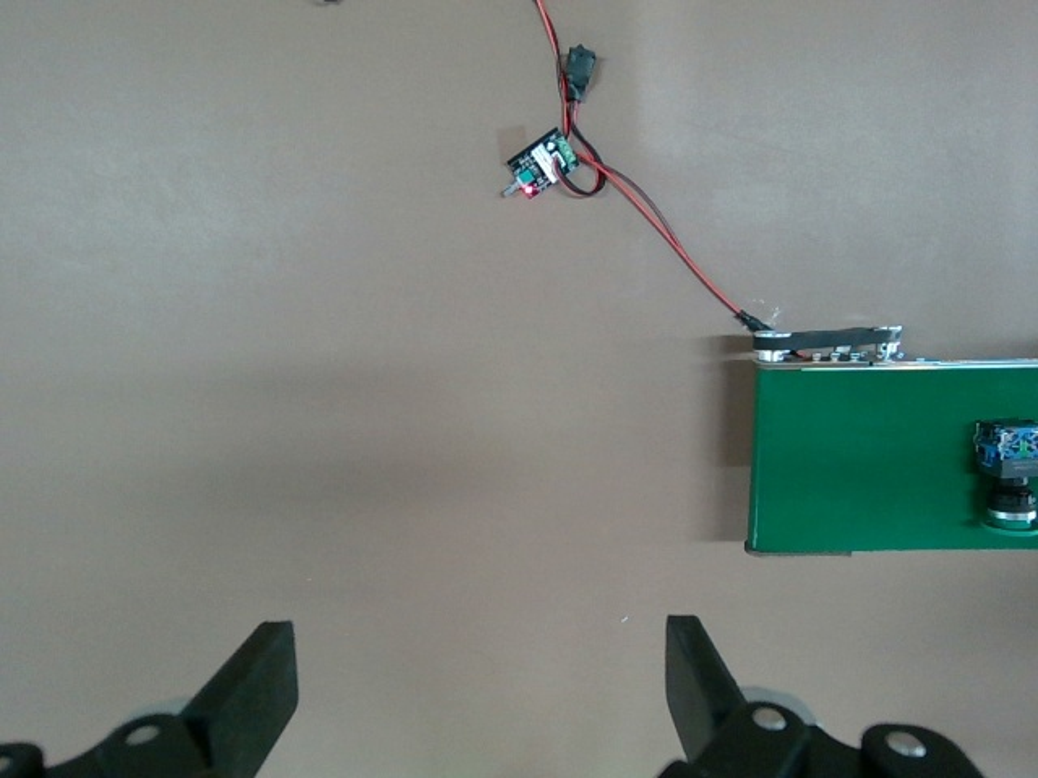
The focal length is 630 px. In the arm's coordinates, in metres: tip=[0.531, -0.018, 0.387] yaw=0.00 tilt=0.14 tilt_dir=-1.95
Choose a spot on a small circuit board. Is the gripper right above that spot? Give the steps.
Small circuit board: pixel (549, 158)
Where the gripper would land: (536, 366)
Offset right in the picture ~ 0.014 m
Offset up in the picture ~ 0.172 m
Picture right, in the arm's axes = (cos(yaw), sin(yaw)) = (cos(0.00), sin(0.00)) = (1.000, 0.000)
Picture up, in the arm's axes = (-sin(yaw), cos(yaw)) = (0.000, 1.000)
Move = offset right * picture right + offset up * picture up = 0.014 * (1.000, 0.000) + 0.172 * (0.000, 1.000) = (0.014, 0.172) m
Goal = tip + move = (0.531, -0.018) + (0.014, 0.172) = (0.545, 0.154) m
Distance to move = sqrt(0.014**2 + 0.172**2) = 0.173 m
Lined up (within 0.02 m)? 0.173 >= 0.02, so no
